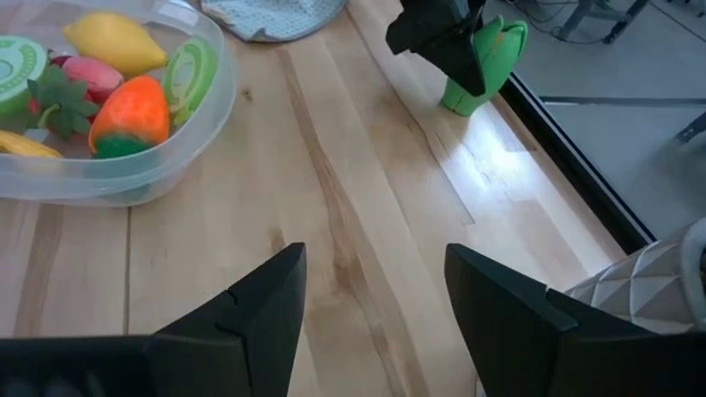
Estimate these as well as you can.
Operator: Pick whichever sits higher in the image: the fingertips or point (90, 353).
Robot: the fingertips
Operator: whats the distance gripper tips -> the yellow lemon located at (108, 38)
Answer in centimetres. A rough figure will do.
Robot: 26 centimetres
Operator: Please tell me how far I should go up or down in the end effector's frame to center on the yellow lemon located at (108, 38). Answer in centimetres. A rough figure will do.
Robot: 7 centimetres up
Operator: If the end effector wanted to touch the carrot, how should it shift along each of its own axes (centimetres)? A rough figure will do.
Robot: 13 centimetres to the left, 3 centimetres up, 11 centimetres forward
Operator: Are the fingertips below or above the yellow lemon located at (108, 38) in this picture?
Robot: below
